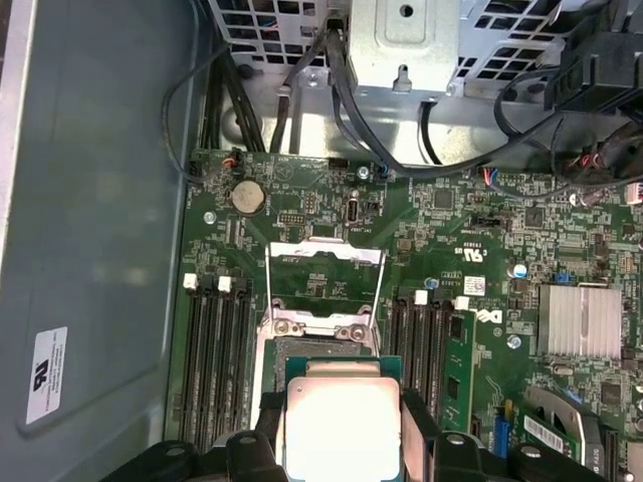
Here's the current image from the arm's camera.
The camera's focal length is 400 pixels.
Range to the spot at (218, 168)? approx. 25.4 centimetres
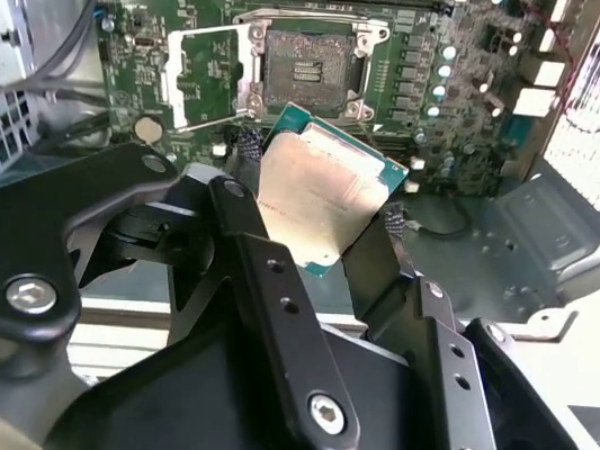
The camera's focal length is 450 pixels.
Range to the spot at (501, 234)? approx. 30.2 centimetres
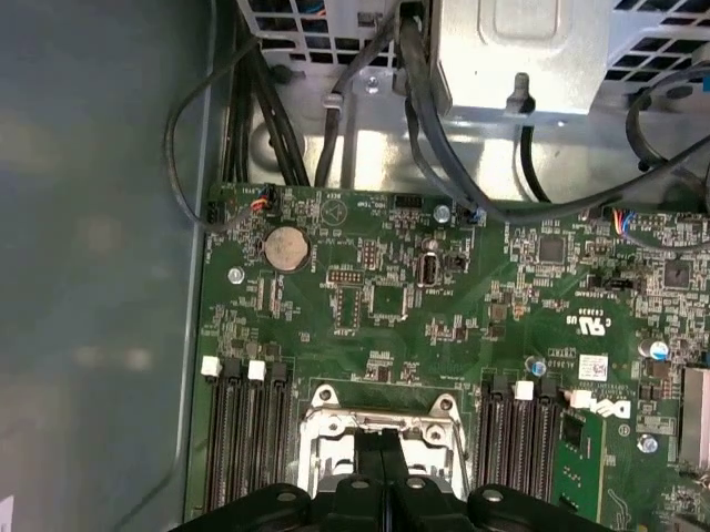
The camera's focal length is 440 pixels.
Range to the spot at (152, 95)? approx. 15.6 centimetres
